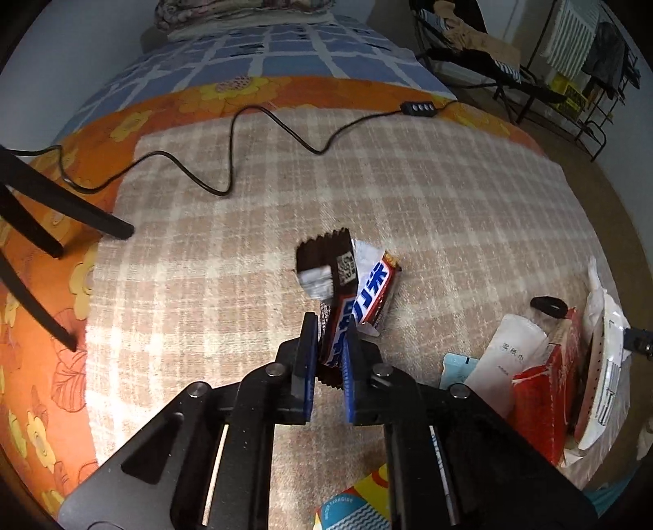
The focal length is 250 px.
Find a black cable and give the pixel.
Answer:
(230, 164)

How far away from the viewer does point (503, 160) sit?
0.834 feet

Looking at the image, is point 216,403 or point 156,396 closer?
point 216,403

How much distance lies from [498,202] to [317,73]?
0.366 meters

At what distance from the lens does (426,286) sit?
157mm

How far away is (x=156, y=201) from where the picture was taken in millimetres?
166

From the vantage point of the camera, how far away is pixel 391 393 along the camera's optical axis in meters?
0.068

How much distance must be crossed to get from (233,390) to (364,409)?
43 mm

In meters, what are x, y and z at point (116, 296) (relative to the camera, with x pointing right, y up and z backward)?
(-0.147, -0.027, -0.129)

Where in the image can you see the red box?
[547, 391]

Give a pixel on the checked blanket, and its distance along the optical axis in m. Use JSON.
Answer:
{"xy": [449, 203], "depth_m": 0.196}

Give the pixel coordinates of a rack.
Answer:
(600,128)

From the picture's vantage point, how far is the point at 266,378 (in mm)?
73

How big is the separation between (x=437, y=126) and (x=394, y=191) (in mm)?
145

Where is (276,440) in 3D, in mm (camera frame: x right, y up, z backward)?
(-27, -97, -106)

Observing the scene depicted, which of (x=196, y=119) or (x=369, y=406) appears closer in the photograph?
(x=369, y=406)

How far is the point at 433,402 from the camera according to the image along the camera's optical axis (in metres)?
0.066

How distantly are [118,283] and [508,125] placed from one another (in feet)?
2.123

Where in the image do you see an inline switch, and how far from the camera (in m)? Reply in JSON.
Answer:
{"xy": [416, 108], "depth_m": 0.257}

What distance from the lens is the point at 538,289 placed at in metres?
0.168

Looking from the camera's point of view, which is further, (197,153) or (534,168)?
(534,168)

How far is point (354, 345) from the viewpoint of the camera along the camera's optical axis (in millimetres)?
92

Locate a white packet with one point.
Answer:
(509, 354)
